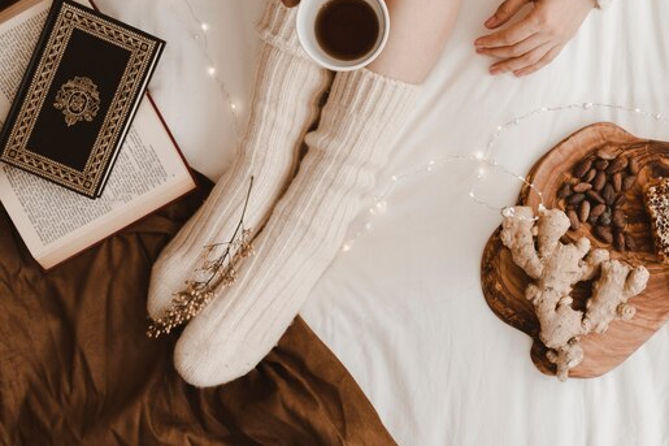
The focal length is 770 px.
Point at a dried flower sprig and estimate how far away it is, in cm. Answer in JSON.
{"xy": [213, 280], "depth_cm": 81.8}
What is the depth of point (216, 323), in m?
0.80
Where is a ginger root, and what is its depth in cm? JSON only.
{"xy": [563, 278], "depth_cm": 77.9}
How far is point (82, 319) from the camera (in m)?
0.81
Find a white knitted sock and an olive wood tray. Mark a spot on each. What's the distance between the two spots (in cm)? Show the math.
White knitted sock: at (253, 157), depth ≈ 81.6 cm
Olive wood tray: at (660, 273), depth ≈ 80.1 cm
Offset in the image plane ≈ 44.1 cm
Depth offset = 81.6 - 80.1 = 1.5 cm
Distance = √(offset in the image plane² + depth offset²) = √(44.1² + 1.5²) = 44.1 cm
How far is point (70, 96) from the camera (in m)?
0.82
